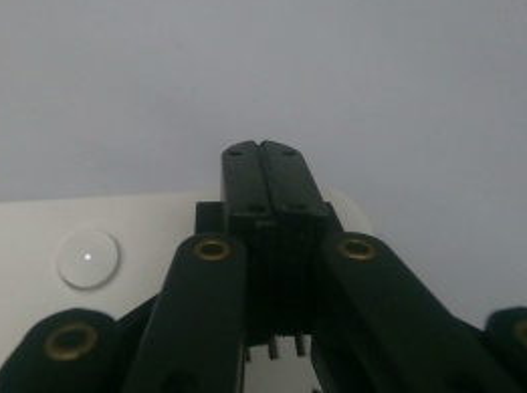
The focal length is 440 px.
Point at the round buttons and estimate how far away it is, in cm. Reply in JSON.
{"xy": [89, 260], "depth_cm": 10.6}
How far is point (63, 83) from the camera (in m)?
0.167
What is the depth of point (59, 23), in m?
0.180
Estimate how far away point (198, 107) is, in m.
0.166
